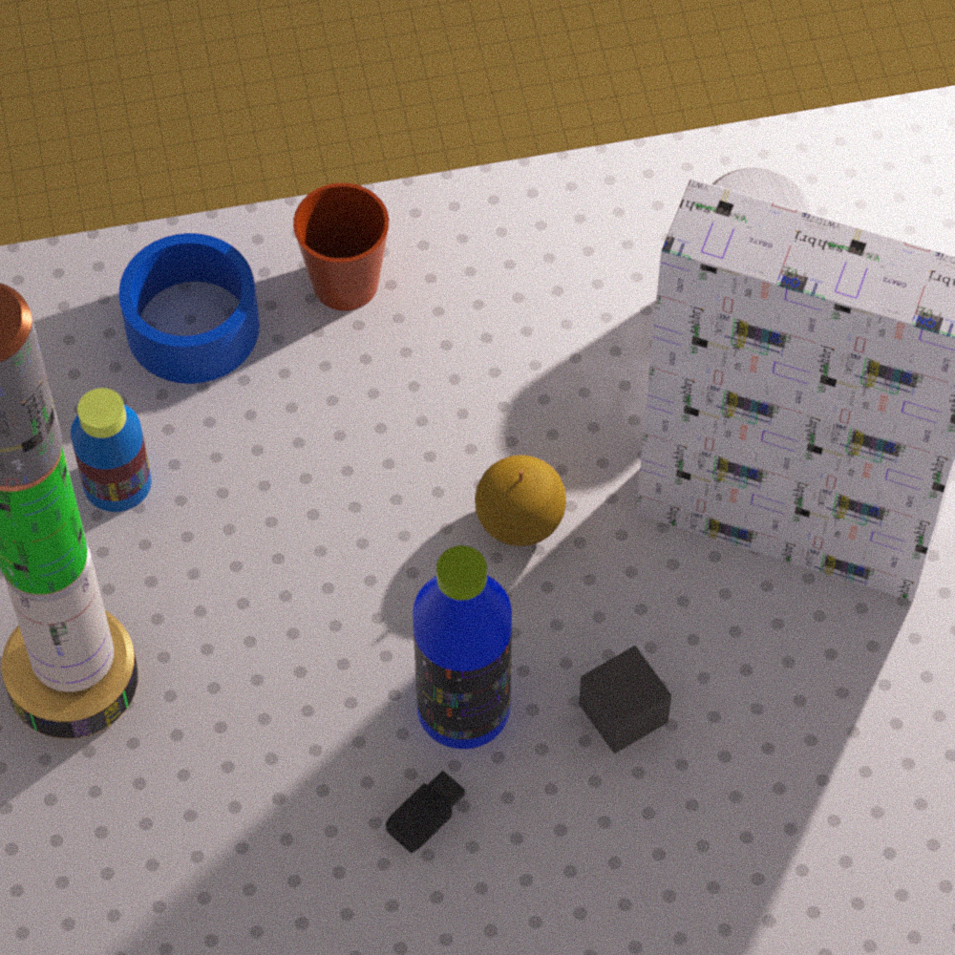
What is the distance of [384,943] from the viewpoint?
1.789 m

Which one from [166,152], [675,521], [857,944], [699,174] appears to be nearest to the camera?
[857,944]

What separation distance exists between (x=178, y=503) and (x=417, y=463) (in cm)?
16.4

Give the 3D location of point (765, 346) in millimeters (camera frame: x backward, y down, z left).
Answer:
(-1712, -78, -171)

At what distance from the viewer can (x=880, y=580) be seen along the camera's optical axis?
1.897 meters

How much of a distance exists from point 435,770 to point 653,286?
40.0 centimetres

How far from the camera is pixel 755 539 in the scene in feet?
6.266

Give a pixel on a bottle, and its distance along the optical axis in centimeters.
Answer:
(462, 651), 173.6 centimeters

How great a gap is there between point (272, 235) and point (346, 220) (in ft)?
0.231

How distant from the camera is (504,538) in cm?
189.9

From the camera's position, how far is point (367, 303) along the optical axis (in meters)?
2.023

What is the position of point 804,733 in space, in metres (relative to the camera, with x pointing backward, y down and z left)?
(-1.859, 0.165, -0.211)

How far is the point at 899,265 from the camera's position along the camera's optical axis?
1.661 meters

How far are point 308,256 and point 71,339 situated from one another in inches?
7.22

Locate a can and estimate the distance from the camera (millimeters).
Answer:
(42, 534), 1654 millimeters

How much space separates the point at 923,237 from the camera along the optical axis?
6.728 ft

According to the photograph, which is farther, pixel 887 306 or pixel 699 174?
pixel 699 174

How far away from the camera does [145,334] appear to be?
1954 millimetres

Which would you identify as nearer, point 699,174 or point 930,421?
point 930,421
